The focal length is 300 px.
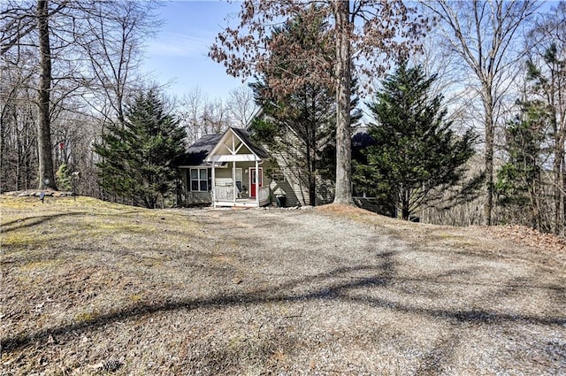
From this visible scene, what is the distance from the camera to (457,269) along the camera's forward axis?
470cm

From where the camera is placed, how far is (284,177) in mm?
17953

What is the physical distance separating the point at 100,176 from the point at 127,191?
6.90 ft

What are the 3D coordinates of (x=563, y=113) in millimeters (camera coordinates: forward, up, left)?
(8578, 2111, -7978)

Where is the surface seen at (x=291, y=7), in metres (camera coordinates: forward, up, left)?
(10.42, 6.23, -0.29)

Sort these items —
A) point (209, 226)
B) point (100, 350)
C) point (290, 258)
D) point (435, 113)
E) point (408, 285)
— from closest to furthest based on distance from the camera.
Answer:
point (100, 350)
point (408, 285)
point (290, 258)
point (209, 226)
point (435, 113)

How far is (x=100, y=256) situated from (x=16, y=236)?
1.64 m

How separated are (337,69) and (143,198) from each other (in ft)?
46.7

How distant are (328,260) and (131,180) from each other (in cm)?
1637

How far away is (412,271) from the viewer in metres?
4.62

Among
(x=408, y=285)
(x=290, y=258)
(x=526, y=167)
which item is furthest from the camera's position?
(x=526, y=167)

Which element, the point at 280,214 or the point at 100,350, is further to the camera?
the point at 280,214

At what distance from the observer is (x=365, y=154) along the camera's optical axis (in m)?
14.1

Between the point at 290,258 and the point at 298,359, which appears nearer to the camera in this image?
the point at 298,359

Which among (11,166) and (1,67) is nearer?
(1,67)

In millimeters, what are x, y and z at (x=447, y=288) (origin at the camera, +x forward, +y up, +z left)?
(3916, -1308, -2139)

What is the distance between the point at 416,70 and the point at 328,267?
11.8 m

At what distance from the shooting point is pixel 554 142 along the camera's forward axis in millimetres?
9273

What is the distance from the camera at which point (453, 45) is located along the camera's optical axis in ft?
51.4

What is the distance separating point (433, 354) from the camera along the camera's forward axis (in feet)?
8.25

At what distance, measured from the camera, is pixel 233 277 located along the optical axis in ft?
13.6

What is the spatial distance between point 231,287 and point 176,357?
138 cm

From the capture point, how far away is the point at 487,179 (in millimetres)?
13195
